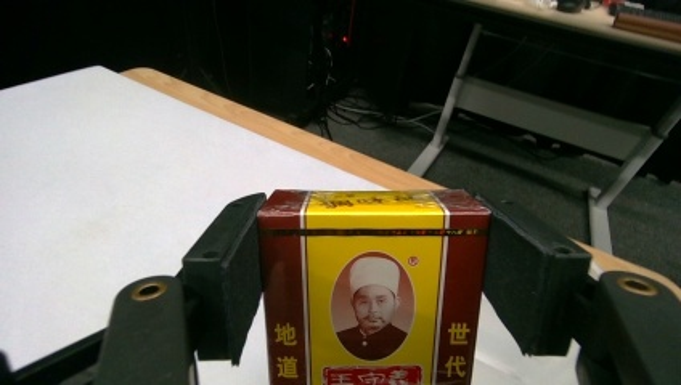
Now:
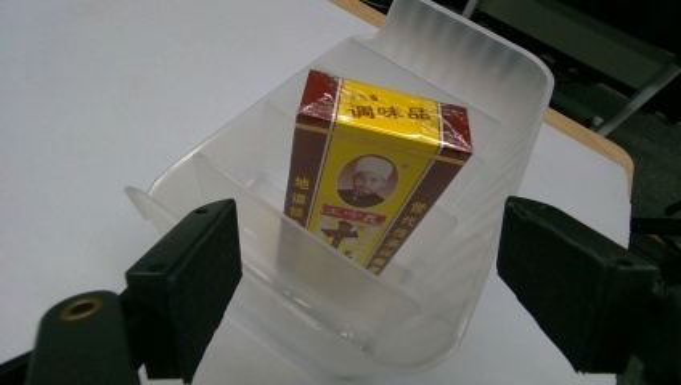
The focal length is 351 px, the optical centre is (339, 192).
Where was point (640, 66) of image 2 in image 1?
[620, 140]
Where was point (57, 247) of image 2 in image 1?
out of view
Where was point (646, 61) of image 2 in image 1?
[624, 136]
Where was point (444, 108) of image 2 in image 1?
moved
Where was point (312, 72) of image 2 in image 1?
moved
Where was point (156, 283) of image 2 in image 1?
on the gripper
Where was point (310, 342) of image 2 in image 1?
out of view
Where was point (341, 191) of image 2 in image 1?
moved
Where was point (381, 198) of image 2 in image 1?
moved
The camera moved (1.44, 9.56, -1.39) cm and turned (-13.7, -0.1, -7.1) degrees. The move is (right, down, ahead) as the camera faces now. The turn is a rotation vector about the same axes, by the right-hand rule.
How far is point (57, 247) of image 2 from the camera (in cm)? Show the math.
Same point in image 1: out of view, so can't triangulate
Estimated depth ≈ 19.0 cm
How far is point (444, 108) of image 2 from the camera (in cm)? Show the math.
Same point in image 1: it moved, so can't triangulate
Estimated depth ≈ 12.5 cm
